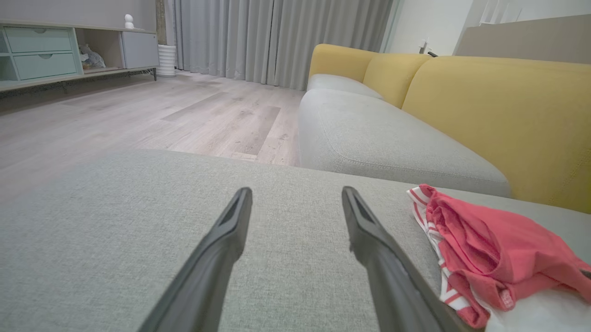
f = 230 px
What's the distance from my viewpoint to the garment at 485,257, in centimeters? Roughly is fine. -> I'd estimate 18 cm.
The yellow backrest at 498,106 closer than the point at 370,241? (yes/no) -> No
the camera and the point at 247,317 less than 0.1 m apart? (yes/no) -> No
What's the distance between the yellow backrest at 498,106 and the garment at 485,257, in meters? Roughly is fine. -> 0.85 m
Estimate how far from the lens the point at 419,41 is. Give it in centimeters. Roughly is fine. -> Roughly 203 cm.
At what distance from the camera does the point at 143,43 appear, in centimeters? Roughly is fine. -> 213 cm or so.
